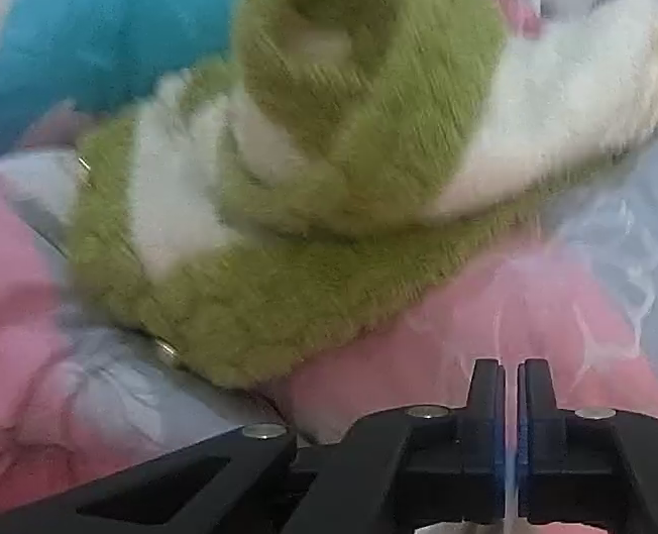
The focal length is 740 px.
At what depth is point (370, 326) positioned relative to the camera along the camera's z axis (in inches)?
13.64

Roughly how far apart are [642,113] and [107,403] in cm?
30.8

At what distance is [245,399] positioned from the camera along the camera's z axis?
364mm

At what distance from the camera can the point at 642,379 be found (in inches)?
12.09

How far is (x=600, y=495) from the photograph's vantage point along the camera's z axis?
0.090 metres

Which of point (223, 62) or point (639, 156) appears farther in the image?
point (223, 62)

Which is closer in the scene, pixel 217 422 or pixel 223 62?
pixel 217 422

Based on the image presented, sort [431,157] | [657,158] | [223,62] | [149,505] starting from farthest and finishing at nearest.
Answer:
1. [223,62]
2. [657,158]
3. [431,157]
4. [149,505]

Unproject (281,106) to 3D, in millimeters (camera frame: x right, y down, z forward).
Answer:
(-21, -66, 315)

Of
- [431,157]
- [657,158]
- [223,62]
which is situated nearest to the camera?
[431,157]

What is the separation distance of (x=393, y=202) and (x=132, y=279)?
5.47 inches

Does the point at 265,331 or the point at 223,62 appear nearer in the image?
the point at 265,331

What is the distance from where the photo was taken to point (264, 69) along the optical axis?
305 millimetres

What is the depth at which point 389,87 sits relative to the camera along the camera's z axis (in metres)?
0.302

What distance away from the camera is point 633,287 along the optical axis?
0.319 metres

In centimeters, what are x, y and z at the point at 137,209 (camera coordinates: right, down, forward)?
(-9.8, -2.7, 38.0)

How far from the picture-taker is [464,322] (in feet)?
1.099

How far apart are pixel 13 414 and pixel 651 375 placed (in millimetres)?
306

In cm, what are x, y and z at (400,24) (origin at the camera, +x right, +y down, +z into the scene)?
(2.8, -10.2, 31.1)

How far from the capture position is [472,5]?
0.345m

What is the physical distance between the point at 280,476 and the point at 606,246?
10.93 inches

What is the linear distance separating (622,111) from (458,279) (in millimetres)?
124

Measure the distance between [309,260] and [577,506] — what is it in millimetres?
253
